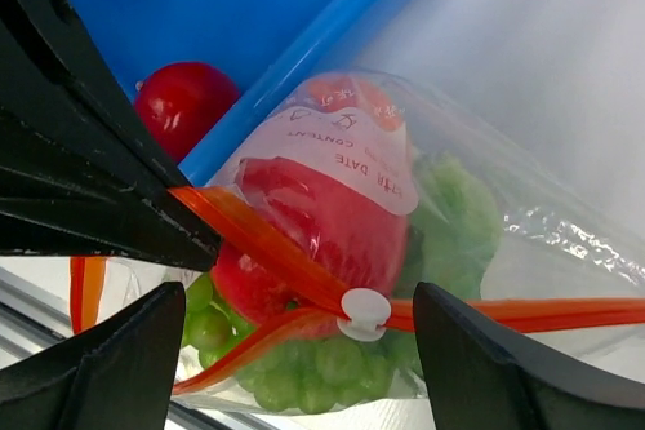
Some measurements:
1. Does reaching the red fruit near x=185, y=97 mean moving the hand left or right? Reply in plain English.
The red fruit near x=185, y=97 lies to the gripper's left.
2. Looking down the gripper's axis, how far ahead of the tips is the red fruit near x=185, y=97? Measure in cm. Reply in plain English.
Moving straight along its axis, the tool tip reaches the level of the red fruit near x=185, y=97 after 19.3 centimeters.
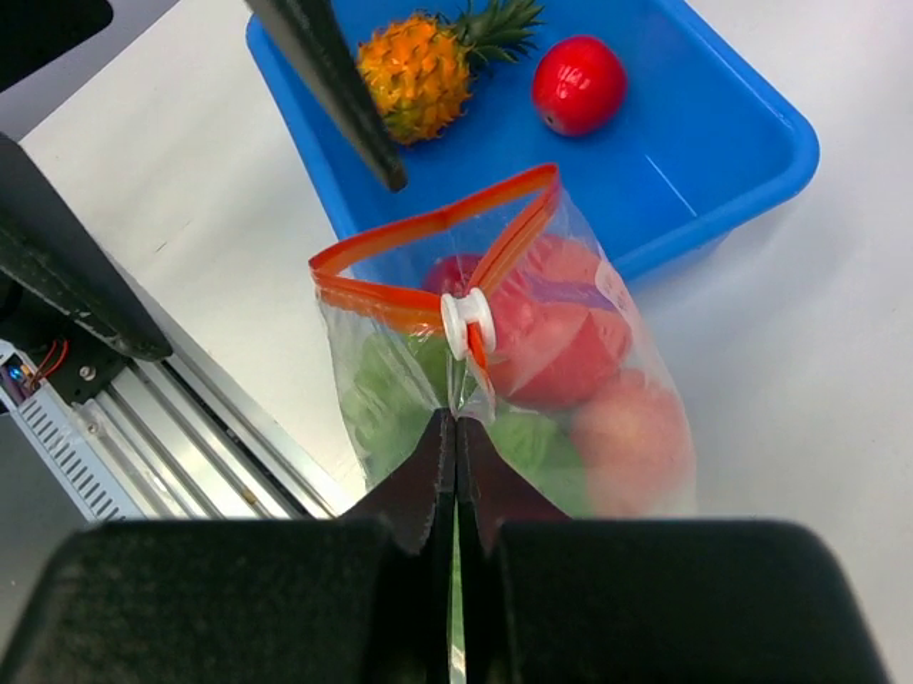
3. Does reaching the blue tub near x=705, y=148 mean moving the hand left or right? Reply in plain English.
The blue tub near x=705, y=148 lies to the gripper's right.
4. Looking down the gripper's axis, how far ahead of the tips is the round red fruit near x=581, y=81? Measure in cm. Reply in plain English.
Moving straight along its axis, the tool tip reaches the level of the round red fruit near x=581, y=81 after 39.1 centimeters.
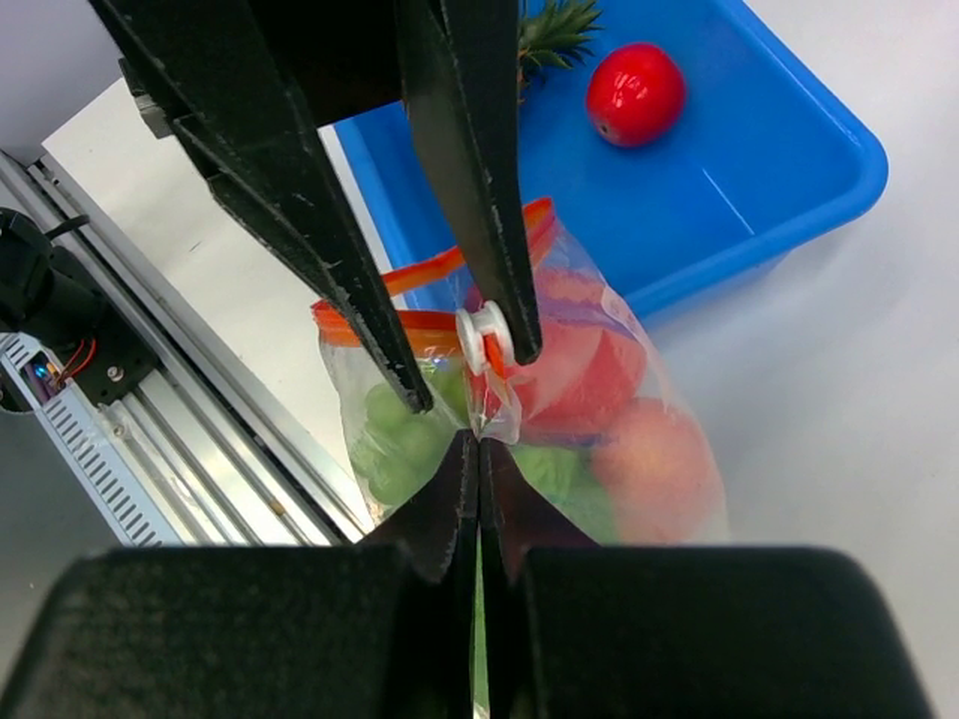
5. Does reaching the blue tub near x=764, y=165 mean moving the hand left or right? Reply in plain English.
The blue tub near x=764, y=165 lies to the gripper's right.
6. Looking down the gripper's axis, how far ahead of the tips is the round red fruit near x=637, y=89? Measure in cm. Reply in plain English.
Moving straight along its axis, the tool tip reaches the level of the round red fruit near x=637, y=89 after 39.3 centimeters.
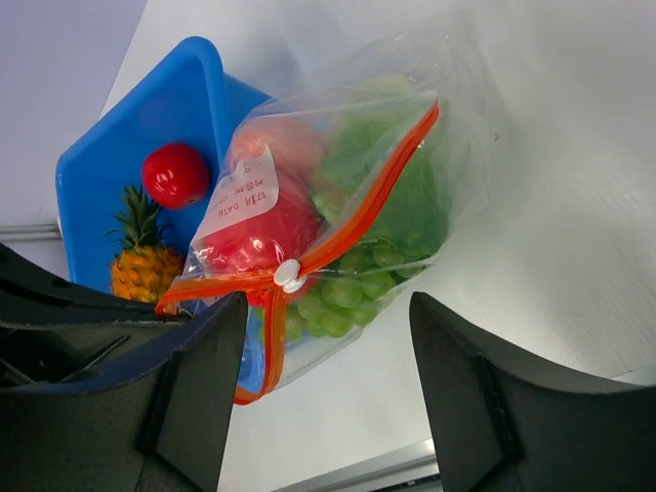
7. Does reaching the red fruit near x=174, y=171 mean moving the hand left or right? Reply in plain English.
The red fruit near x=174, y=171 lies to the gripper's left.
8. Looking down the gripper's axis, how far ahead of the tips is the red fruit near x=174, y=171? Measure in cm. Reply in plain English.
Moving straight along its axis, the tool tip reaches the level of the red fruit near x=174, y=171 after 29.9 centimeters.
